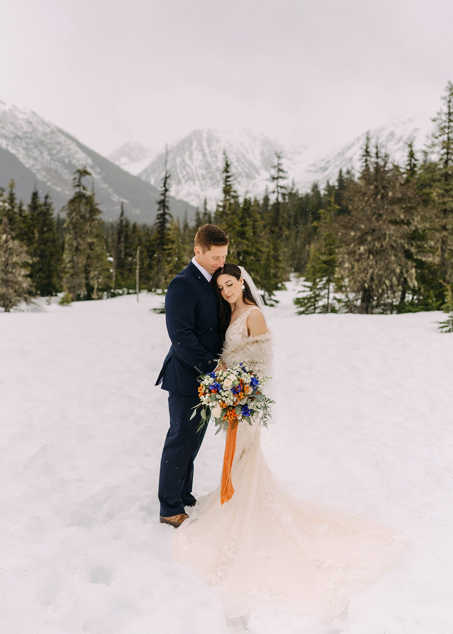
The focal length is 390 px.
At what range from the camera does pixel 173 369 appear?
4309 millimetres

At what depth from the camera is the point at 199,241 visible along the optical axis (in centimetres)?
411

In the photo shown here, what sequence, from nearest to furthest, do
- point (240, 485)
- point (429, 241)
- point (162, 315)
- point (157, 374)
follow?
point (240, 485) < point (157, 374) < point (429, 241) < point (162, 315)

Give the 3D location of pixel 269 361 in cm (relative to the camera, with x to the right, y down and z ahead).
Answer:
(47, 49, 430)

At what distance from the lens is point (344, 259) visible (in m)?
19.7

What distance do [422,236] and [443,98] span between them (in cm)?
712

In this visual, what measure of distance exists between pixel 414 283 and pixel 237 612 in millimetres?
18282

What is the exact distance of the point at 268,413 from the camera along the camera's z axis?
160 inches

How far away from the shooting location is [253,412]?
3.85 metres

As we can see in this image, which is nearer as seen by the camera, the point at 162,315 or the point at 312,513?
the point at 312,513

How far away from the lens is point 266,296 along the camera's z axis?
27.0m

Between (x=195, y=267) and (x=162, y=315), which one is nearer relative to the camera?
(x=195, y=267)

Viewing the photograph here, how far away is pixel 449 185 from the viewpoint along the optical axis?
1858cm

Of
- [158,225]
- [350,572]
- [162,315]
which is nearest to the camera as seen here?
[350,572]

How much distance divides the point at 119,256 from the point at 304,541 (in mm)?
56629

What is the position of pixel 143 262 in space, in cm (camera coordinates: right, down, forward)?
(-1058, -691, 5016)

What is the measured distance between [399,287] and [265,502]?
17062mm

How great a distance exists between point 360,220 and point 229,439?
1726cm

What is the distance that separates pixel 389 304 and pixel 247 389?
17.6 meters

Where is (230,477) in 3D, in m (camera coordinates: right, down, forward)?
(0.04, 1.66, 4.05)

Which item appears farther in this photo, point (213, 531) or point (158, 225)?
point (158, 225)

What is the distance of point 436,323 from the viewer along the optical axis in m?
14.2

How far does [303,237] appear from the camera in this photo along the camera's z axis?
62844 millimetres
